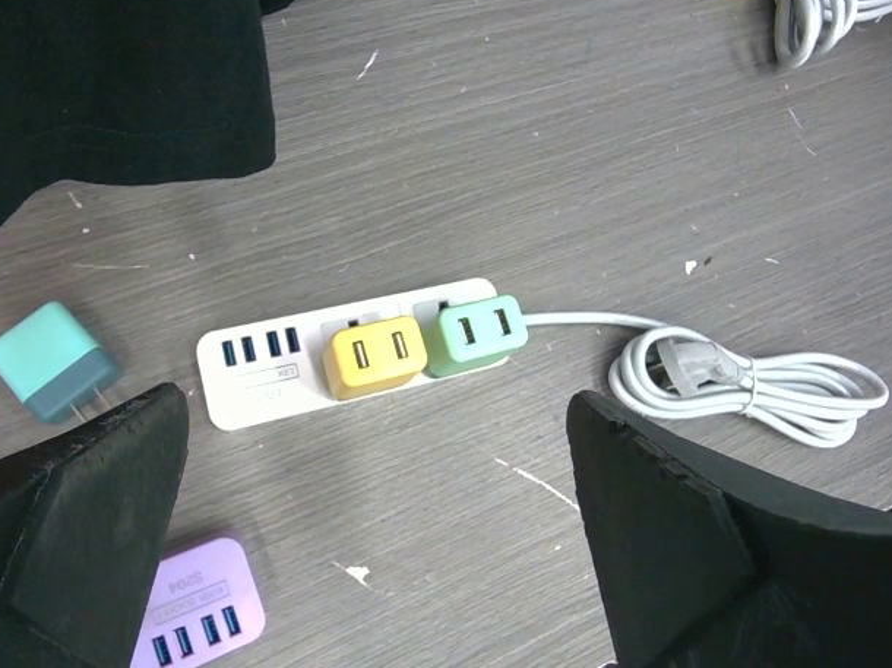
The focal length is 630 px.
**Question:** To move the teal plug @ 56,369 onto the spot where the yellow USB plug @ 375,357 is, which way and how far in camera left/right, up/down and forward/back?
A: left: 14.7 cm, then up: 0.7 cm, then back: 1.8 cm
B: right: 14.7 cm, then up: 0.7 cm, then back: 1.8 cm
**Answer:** B

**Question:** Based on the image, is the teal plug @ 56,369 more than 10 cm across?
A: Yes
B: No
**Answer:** B

